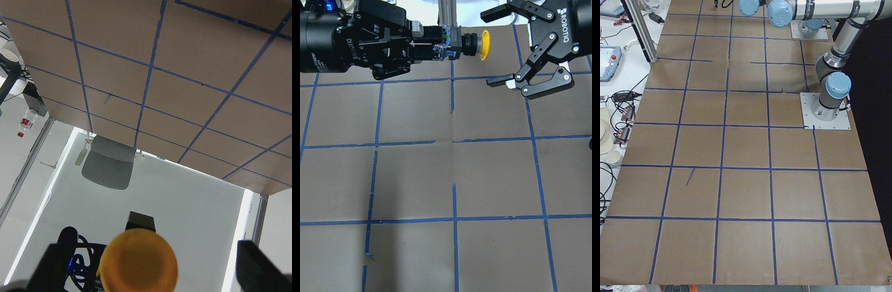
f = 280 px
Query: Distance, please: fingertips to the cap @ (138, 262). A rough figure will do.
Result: 1 inch
